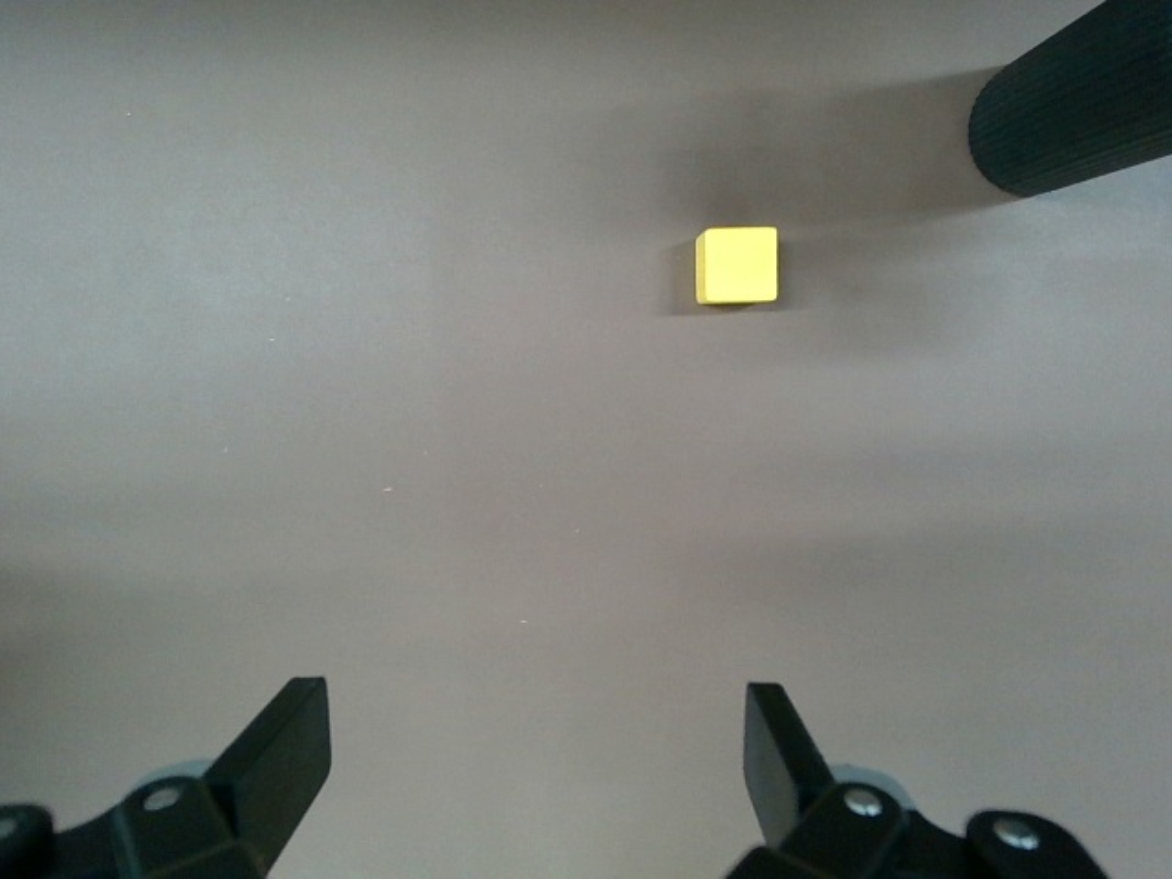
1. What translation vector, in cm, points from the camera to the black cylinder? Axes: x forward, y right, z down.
[39.7, 27.7, -18.8]
